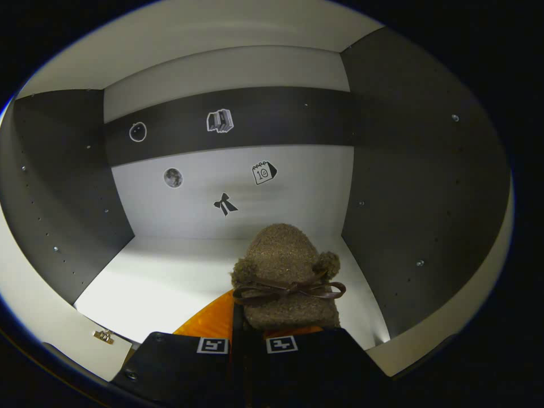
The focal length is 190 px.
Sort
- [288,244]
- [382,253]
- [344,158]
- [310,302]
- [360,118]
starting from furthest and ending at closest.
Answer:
1. [344,158]
2. [360,118]
3. [382,253]
4. [288,244]
5. [310,302]

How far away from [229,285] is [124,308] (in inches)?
7.03

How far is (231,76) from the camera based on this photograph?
0.233 metres

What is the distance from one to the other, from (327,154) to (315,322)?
29.2 centimetres

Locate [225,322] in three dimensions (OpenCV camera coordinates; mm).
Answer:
(-23, 77, 80)

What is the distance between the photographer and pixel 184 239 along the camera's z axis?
0.365m

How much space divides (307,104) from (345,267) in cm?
31.7

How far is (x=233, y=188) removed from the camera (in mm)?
326

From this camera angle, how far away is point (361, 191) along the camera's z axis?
0.285 metres

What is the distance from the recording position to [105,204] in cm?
26.3

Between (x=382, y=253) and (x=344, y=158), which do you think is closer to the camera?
(x=382, y=253)

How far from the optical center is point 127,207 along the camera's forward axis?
326 mm

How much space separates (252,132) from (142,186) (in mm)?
256

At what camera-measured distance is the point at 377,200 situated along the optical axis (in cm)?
23.3

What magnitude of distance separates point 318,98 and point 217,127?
0.185 m

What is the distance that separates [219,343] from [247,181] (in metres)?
0.291

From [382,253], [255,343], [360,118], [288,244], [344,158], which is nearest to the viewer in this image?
[255,343]

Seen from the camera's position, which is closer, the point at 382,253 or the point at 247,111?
the point at 382,253

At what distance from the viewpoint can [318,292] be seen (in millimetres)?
105

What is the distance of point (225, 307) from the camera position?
9.7cm

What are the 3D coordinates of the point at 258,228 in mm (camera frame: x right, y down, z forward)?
(-28, 57, 365)

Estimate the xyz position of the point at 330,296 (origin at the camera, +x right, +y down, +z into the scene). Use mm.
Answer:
(42, 69, 104)

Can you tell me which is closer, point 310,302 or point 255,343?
point 255,343
